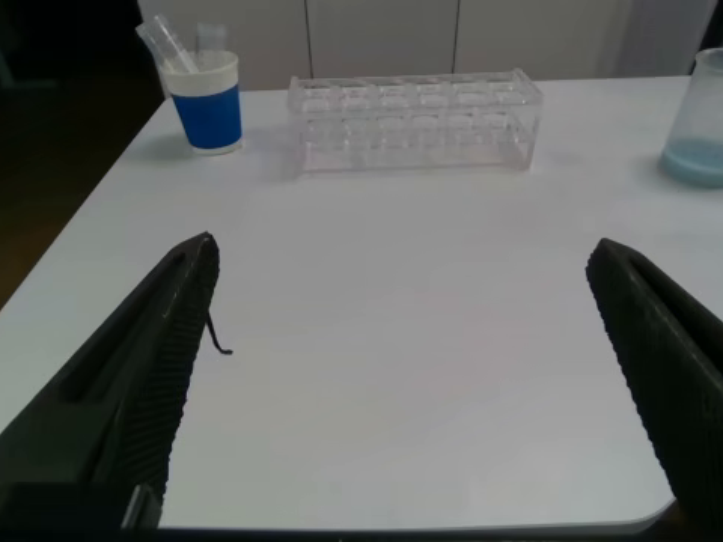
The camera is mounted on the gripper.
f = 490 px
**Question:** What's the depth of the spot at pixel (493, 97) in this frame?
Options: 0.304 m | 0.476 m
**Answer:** 0.476 m

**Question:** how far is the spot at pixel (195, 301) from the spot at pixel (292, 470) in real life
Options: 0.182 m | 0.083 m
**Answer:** 0.182 m

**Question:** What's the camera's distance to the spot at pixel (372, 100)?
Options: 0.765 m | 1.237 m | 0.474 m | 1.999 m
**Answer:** 0.474 m

